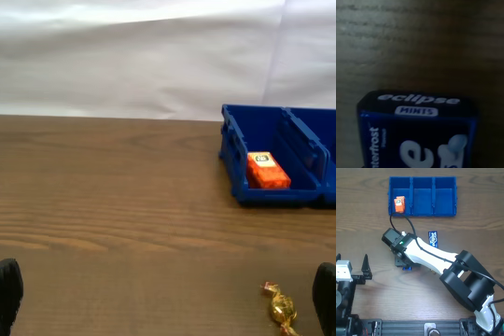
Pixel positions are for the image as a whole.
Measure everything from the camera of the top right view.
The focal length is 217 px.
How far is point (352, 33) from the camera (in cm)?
7.8
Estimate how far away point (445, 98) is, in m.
0.08
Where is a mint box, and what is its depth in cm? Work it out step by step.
Position in the image: (417, 153)
Opposite edges: (363, 154), (470, 154)
Apparent size = 470 − 363 = 107 px
Real size ≈ 3.4 cm
Depth = focal length × real size ÷ apparent size = 217 × 3.4 ÷ 107 = 6.9 cm
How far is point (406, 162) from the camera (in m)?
0.07
